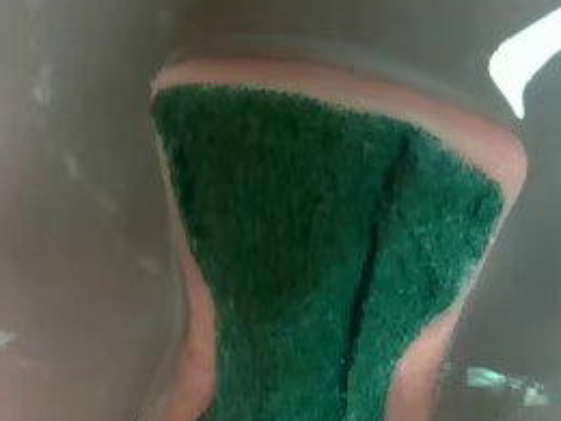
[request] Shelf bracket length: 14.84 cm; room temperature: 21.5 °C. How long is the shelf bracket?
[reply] The shelf bracket is 14.84 cm long.
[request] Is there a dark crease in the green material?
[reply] Yes, a dark crease runs down its right side.
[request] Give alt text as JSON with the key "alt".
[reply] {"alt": "Close-up of a green and pink scouring sponge on a glossy grey surface"}
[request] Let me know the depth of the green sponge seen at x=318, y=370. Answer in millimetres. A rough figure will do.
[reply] about 95 mm
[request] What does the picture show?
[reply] A sponge with a dark green scouring face and pinkish edges lies on a shiny grey surface.
